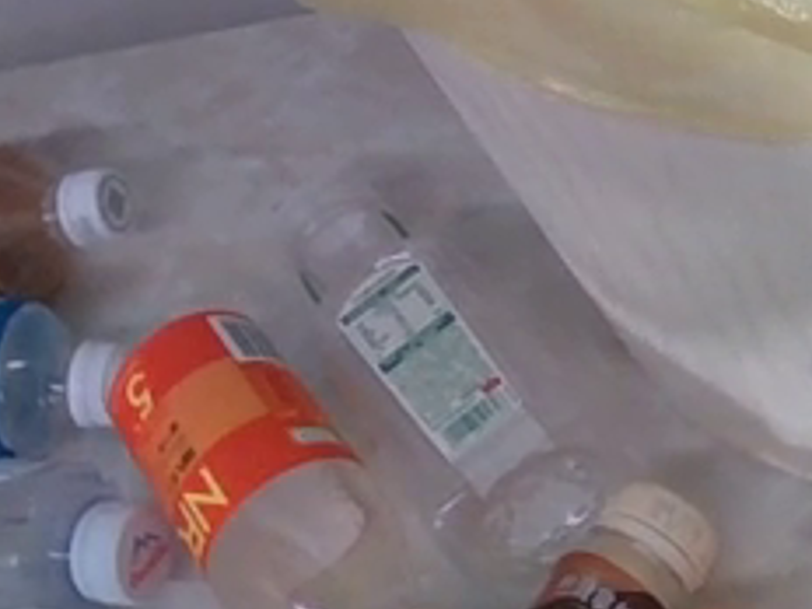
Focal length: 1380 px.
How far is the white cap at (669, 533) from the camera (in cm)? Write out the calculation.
True size ≈ 3.1 cm
Opposite edges: (617, 495), (711, 563)
Apparent size = √((711 − 617)² + (563 − 495)²) = 116 px
Distance = focal length × true size / apparent size = 1380 × 3.1 / 116 = 36.9 cm
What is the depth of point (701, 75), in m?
0.226
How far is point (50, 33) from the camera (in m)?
0.692
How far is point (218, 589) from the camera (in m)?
0.406
